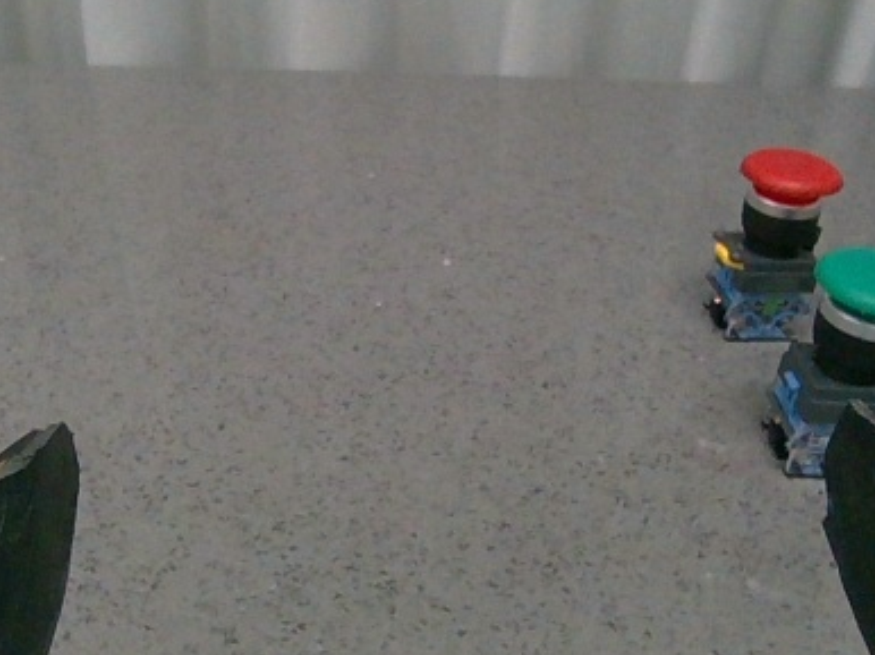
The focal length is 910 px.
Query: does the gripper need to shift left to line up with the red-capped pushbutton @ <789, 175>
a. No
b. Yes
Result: a
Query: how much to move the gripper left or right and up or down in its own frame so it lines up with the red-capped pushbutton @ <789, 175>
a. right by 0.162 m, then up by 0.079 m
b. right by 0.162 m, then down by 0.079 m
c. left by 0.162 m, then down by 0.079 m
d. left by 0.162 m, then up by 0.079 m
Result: b
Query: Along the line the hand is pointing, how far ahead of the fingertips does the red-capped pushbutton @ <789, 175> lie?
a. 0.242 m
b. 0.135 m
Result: a
